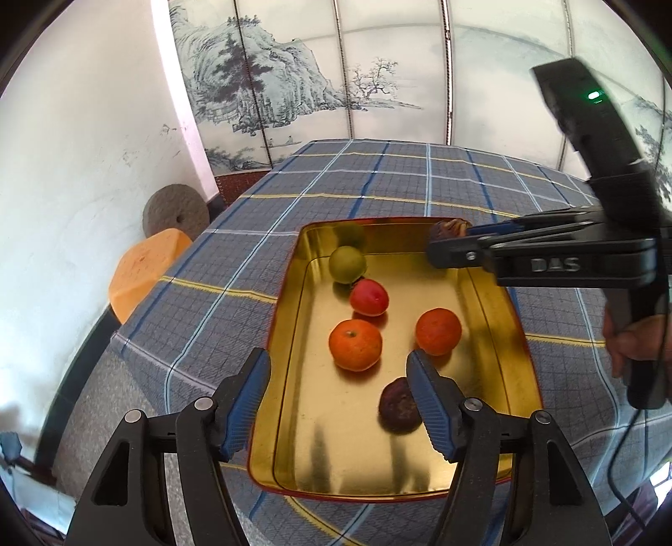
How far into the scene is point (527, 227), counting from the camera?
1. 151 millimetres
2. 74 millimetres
1
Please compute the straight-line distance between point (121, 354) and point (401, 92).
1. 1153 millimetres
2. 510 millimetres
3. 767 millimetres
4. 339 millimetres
1
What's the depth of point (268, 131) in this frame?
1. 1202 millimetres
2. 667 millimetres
1
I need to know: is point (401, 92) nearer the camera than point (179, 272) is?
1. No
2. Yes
1
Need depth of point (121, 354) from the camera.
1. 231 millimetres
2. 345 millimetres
1
